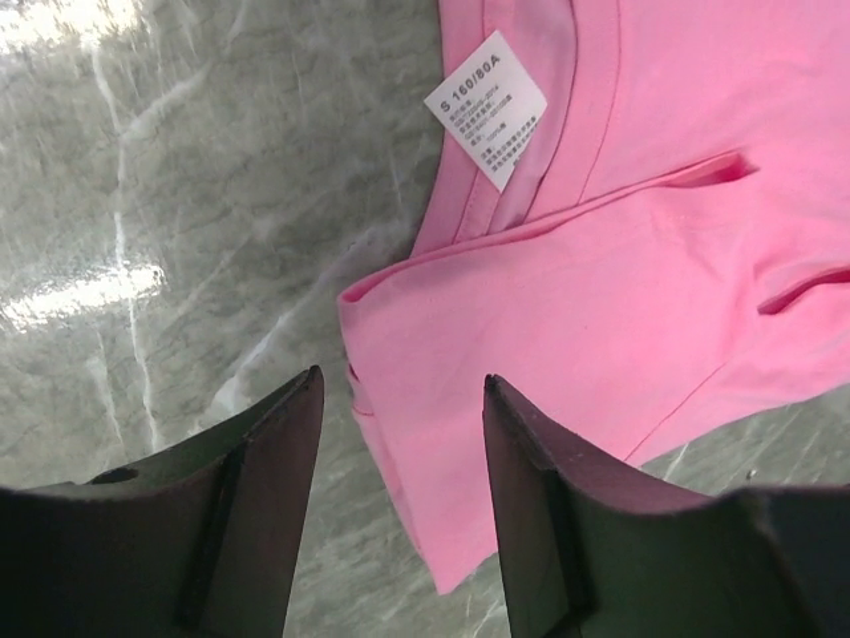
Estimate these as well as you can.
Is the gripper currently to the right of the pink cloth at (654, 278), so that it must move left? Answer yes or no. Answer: no
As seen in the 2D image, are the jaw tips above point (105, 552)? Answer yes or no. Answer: yes
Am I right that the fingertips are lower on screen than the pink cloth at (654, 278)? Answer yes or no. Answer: yes
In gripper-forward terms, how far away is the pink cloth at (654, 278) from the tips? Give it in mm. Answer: 80 mm
